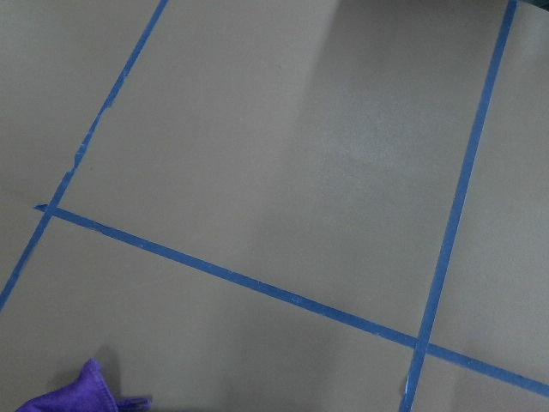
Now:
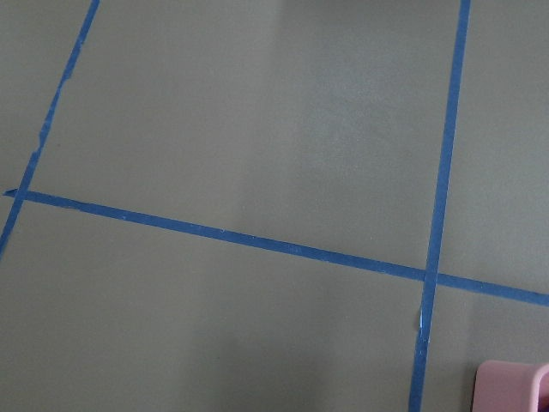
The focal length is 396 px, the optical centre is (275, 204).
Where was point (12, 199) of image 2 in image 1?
[41, 213]
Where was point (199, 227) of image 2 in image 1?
[209, 265]
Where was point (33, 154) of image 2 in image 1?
[67, 173]
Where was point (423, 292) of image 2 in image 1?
[412, 359]
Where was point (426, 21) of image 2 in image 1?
[449, 97]
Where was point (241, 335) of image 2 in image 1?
[234, 375]
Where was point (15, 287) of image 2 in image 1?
[33, 297]
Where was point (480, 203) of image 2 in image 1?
[478, 281]
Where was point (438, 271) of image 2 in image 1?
[429, 341]
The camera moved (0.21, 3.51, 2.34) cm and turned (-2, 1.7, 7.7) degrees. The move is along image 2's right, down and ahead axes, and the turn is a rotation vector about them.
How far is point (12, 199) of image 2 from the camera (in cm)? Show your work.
Same point in image 1: (41, 213)
Lens distortion: small
Without the rotation = (41, 213) rotated by (2, -1.7, -7.7) degrees = (28, 232)
Parallax in y = 232 - 199 = 33 px
Pixels from centre = 232 - 204 = 28 px
Depth = (focal length * move down - pixels from centre * move ahead) / parallax = (396 * 3.51 - 28 * 2.34) / 33 = (1389.96 - 65.52) / 33 = 1324.44 / 33 = 40.1 cm
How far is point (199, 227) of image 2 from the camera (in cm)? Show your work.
Same point in image 1: (209, 265)
Lens distortion: small
Without the rotation = (209, 265) rotated by (2, -1.7, -7.7) degrees = (205, 260)
Parallax in y = 260 - 227 = 33 px
Pixels from centre = 260 - 204 = 56 px
Depth = (focal length * move down - pixels from centre * move ahead) / parallax = (396 * 3.51 - 56 * 2.34) / 33 = (1389.96 - 131.04) / 33 = 1258.92 / 33 = 38.1 cm
